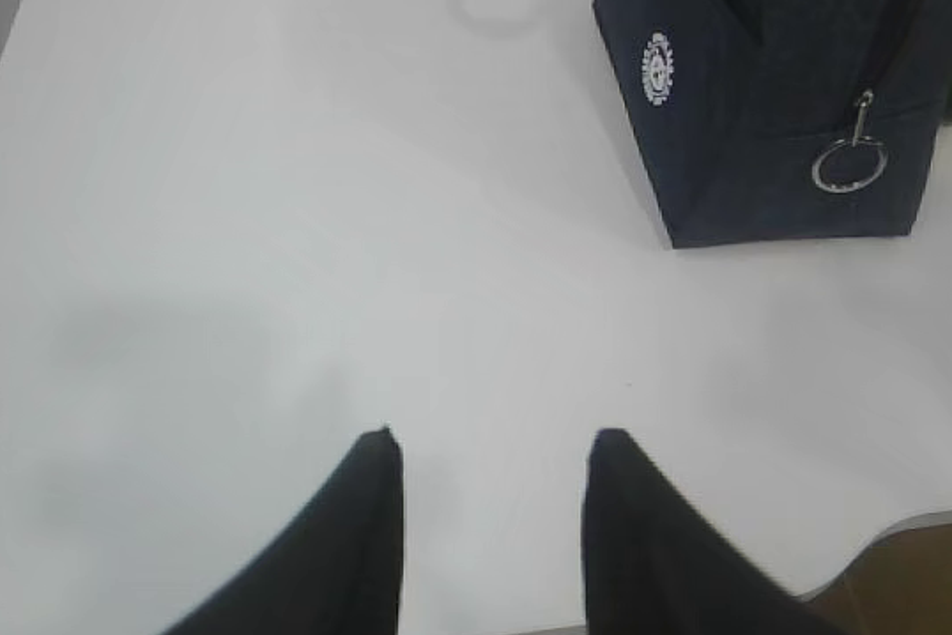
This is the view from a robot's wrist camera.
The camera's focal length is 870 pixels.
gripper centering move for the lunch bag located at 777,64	118 mm to the right, 24 mm up
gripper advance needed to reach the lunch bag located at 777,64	262 mm
